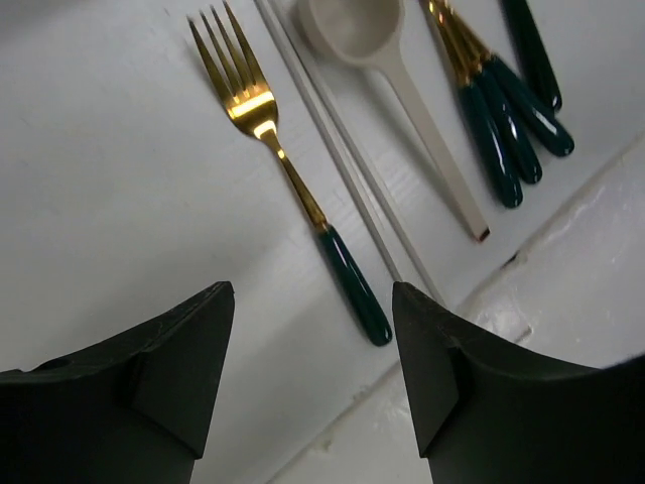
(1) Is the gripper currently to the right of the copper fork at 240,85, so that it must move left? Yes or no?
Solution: Yes.
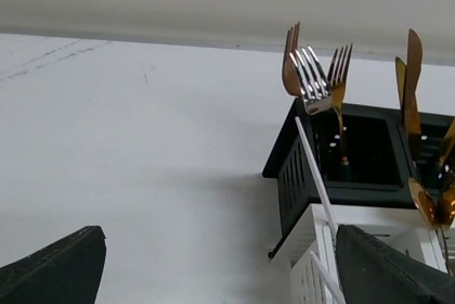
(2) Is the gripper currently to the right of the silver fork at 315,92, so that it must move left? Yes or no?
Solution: No.
